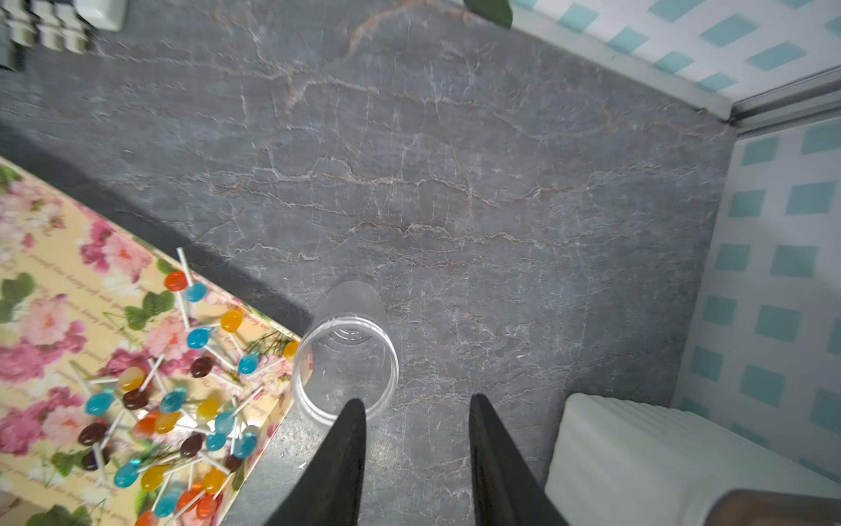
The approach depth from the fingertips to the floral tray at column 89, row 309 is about five inches.
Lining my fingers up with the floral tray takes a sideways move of ten inches left.
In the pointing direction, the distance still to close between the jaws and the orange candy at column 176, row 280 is five inches.
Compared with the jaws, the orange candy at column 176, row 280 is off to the left.
